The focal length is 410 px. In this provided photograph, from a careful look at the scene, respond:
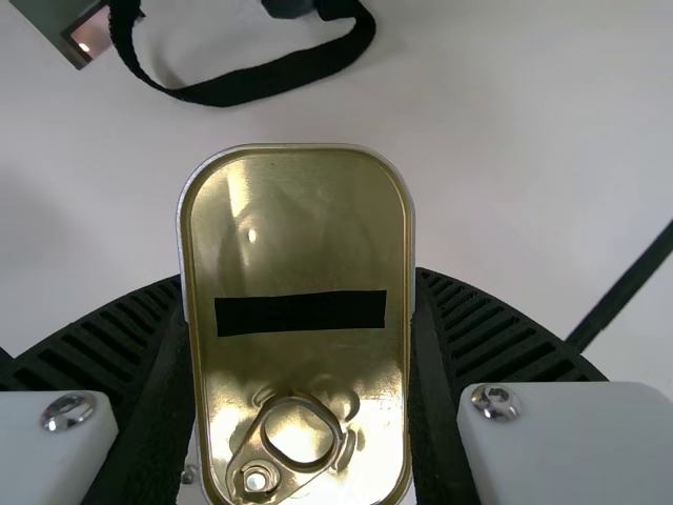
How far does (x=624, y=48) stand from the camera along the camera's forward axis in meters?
0.330

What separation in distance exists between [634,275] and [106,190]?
40.0 centimetres

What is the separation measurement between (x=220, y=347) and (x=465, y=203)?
25.1 centimetres

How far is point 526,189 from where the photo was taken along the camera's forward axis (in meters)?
0.316

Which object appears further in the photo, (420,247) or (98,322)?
(420,247)

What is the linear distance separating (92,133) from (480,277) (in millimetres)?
289

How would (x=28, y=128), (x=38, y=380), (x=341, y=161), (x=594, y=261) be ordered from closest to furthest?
1. (x=38, y=380)
2. (x=341, y=161)
3. (x=28, y=128)
4. (x=594, y=261)

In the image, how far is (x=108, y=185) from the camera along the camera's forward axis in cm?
27.2

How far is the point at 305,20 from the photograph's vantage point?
0.960 feet

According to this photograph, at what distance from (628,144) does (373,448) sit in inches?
13.66

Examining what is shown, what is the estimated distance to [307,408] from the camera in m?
0.098

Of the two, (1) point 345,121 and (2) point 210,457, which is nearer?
(2) point 210,457

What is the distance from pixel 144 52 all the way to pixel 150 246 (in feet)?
0.432

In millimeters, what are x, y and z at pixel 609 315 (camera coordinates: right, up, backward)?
(216, -50, -325)

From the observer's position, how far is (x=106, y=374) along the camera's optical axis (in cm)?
7.5

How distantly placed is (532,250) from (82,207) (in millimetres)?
322

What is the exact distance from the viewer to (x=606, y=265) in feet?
1.067

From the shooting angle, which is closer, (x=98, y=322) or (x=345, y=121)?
(x=98, y=322)

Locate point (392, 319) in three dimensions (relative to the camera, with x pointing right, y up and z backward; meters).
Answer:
(0.013, -0.016, -0.100)

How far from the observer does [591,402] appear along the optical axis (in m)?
0.062

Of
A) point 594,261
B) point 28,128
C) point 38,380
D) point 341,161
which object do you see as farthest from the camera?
point 594,261

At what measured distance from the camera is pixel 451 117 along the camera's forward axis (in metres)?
0.308

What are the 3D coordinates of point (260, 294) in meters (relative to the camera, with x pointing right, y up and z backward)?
(-0.018, -0.010, -0.098)
